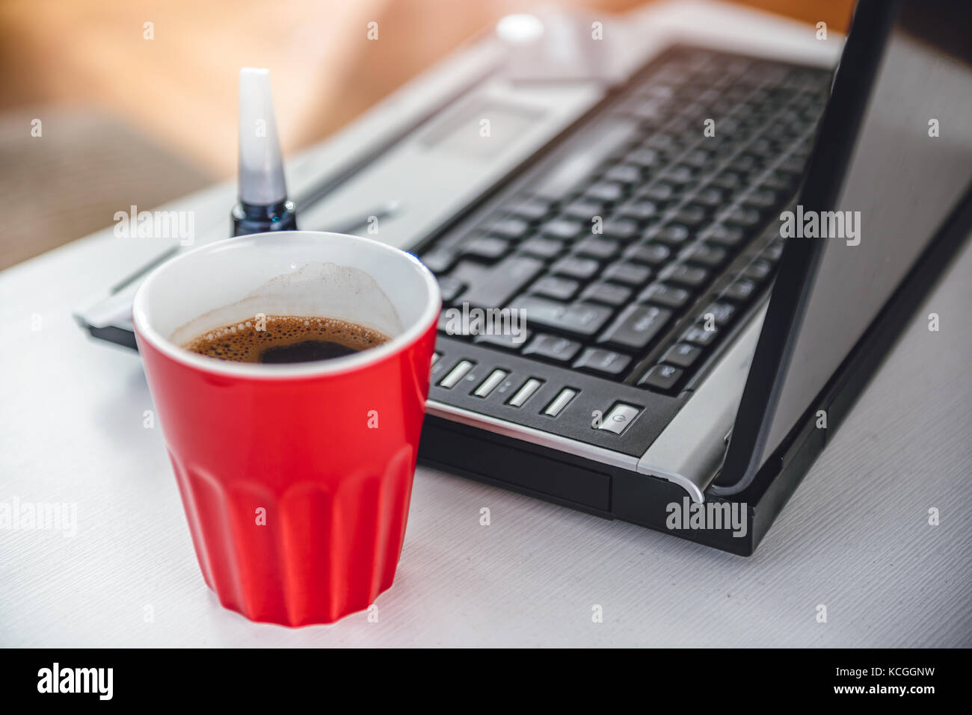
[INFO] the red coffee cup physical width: 3 inches
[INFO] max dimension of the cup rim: 3 inches
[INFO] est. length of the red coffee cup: 4 inches
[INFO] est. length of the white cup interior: 3 inches
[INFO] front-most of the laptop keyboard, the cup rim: the cup rim
